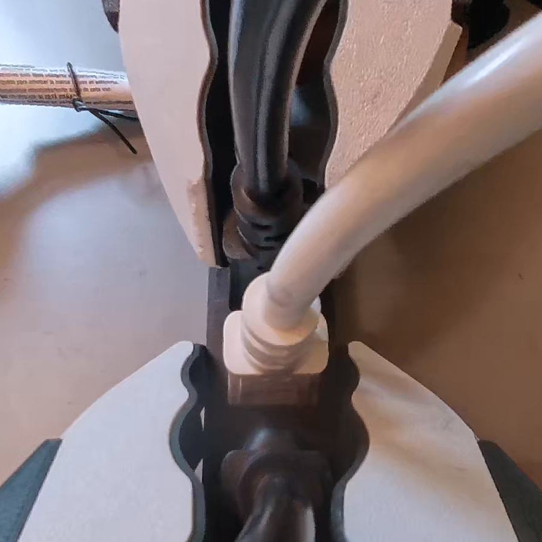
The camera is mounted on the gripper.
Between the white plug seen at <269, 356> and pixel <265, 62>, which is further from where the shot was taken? The white plug seen at <269, 356>, it's more distant.
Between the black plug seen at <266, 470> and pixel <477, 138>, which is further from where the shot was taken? The black plug seen at <266, 470>, it's more distant.
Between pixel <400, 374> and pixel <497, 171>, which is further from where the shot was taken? Pixel <497, 171>, it's more distant.
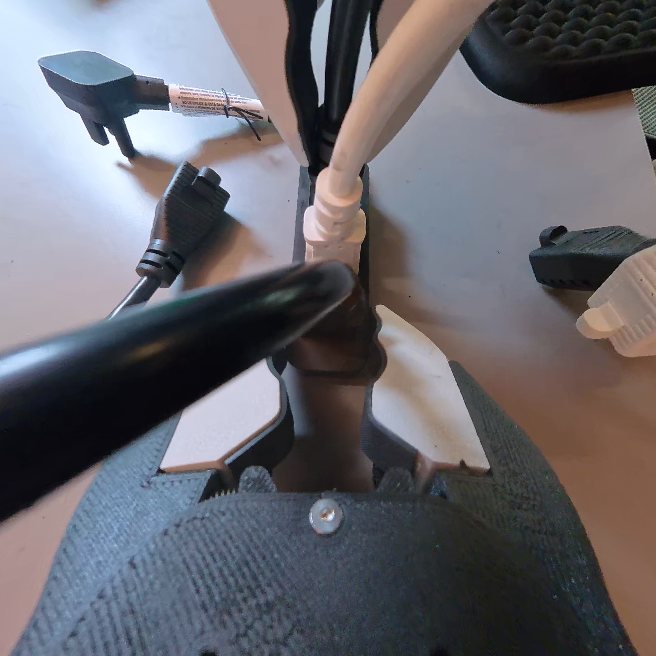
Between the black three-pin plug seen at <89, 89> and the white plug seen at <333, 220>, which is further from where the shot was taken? The black three-pin plug, it's more distant.
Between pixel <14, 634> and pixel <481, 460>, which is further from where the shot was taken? Pixel <14, 634>, it's more distant.
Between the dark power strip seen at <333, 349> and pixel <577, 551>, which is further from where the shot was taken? The dark power strip seen at <333, 349>, it's more distant.
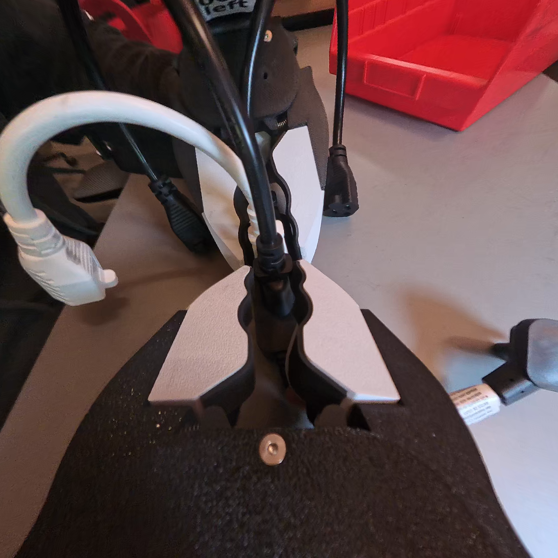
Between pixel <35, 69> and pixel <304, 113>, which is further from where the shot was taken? Pixel <35, 69>, it's more distant.
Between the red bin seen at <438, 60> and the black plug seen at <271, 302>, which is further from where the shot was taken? The red bin, it's more distant.
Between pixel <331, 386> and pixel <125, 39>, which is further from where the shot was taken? Pixel <125, 39>, it's more distant.
